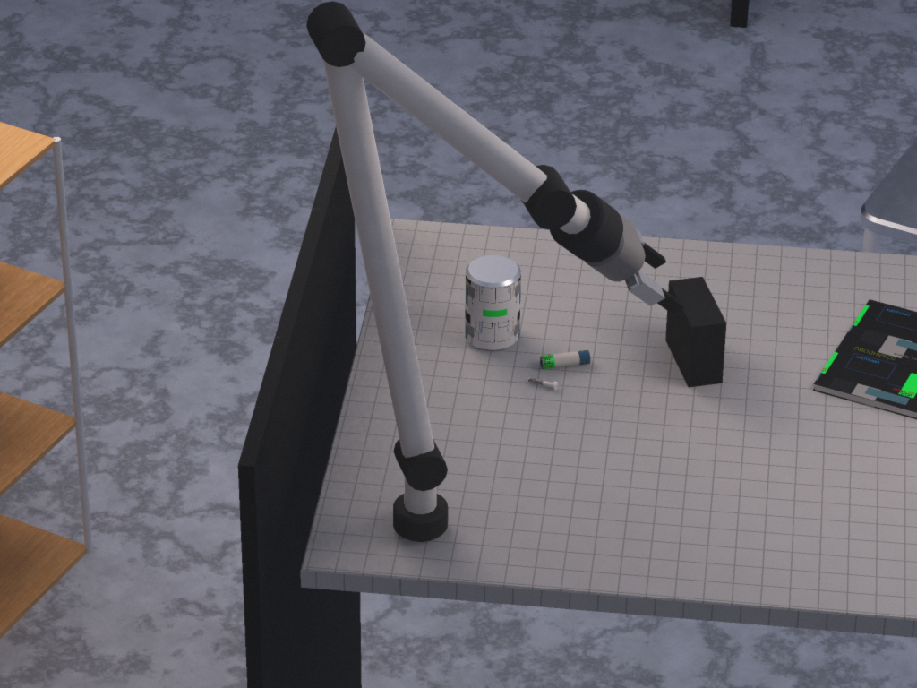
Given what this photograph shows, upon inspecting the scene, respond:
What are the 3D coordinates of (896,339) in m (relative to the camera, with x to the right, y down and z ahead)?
(0.588, -0.005, 4.156)

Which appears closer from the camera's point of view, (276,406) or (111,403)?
(276,406)

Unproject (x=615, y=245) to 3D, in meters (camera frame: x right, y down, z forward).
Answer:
(0.181, -0.114, 3.564)

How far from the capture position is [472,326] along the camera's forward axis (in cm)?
413.5

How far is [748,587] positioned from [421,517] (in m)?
0.408

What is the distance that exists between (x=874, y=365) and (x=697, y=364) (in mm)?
243

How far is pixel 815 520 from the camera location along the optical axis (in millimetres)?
3856

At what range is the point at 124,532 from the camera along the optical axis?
5.268 metres

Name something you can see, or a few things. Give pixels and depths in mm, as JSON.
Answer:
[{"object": "can", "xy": [492, 303], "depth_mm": 4098}]

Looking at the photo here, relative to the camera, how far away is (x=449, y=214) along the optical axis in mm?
6086

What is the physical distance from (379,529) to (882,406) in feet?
2.299

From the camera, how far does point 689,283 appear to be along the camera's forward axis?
13.477 ft

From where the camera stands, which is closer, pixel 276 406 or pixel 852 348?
pixel 276 406

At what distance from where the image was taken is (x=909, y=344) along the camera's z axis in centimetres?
414.7

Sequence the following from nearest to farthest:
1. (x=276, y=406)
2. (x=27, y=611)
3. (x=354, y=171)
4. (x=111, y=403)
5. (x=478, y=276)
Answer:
(x=354, y=171)
(x=276, y=406)
(x=478, y=276)
(x=27, y=611)
(x=111, y=403)

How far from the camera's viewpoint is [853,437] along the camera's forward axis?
13.114 ft

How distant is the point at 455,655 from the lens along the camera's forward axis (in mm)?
5017

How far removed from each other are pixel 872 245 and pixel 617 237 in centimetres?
179.5
